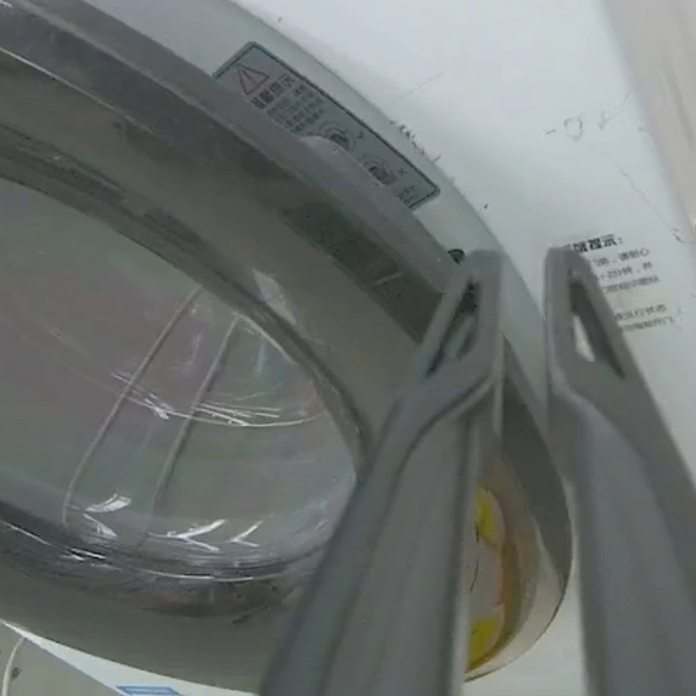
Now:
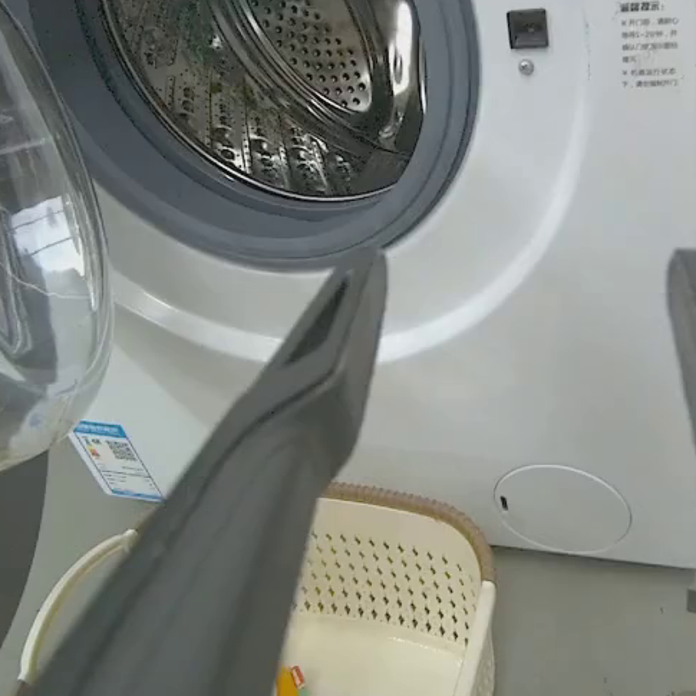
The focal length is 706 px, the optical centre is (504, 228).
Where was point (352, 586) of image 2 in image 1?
out of view
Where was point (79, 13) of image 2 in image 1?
out of view
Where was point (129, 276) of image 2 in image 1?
hidden
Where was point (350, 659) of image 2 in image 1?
out of view
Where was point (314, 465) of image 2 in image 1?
on the gripper
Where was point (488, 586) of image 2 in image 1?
out of view
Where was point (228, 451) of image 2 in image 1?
on the gripper
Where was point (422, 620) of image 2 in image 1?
out of view
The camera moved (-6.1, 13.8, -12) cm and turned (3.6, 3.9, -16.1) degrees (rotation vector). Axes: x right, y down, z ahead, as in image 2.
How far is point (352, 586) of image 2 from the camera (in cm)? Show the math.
In image 1: out of view, so can't triangulate
Depth ≈ 58.5 cm
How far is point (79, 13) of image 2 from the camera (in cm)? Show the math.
In image 1: out of view, so can't triangulate
Depth ≈ 51.9 cm
